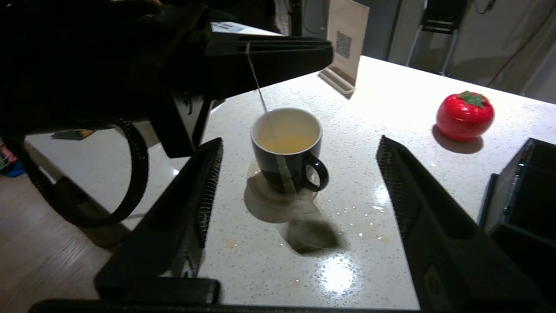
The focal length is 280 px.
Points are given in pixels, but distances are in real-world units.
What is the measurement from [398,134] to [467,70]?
1.346 meters

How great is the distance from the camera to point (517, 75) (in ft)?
4.096

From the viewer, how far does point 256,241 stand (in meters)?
0.360

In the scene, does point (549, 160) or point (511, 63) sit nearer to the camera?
point (549, 160)

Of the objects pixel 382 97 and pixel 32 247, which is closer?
pixel 382 97

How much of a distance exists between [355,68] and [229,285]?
431 millimetres

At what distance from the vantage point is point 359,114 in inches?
20.08

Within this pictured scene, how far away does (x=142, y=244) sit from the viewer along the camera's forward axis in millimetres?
72

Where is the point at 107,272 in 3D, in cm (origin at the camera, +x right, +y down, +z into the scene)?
(-4.0, 2.6, 6.5)

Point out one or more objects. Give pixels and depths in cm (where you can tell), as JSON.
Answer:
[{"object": "card stand", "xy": [345, 39], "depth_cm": 51.7}, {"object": "cup", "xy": [287, 150]}, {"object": "tea bag", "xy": [313, 235], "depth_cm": 35.9}]

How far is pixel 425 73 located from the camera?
0.583 meters

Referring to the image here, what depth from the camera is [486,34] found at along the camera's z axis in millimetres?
1297

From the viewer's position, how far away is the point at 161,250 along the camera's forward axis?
0.232 feet

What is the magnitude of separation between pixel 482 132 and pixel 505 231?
192 millimetres

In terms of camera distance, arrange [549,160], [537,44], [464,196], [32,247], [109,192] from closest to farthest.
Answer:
[549,160] < [464,196] < [109,192] < [537,44] < [32,247]

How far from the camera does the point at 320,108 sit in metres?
0.533

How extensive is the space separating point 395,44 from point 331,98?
1.244 m

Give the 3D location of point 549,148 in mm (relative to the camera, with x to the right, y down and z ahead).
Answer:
(304, -14, 306)
